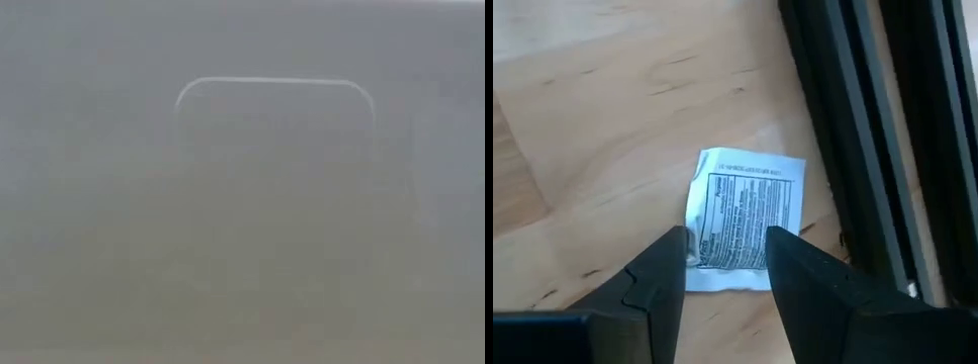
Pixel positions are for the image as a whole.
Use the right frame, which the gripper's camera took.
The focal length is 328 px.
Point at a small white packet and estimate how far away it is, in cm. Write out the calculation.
Location: (746, 207)
Opposite edges: (737, 289), (748, 151)
Size in pixels = sqrt((748 - 737)^2 + (289 - 151)^2) = 138 px
Physical size: about 5.2 cm
Distance = focal length * physical size / size in pixels = 328 * 5.2 / 138 = 12.4 cm
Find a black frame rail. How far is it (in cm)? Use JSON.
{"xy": [854, 132], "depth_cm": 12.6}
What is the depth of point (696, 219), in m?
0.114
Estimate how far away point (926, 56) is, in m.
0.143
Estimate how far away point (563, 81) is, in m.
0.099
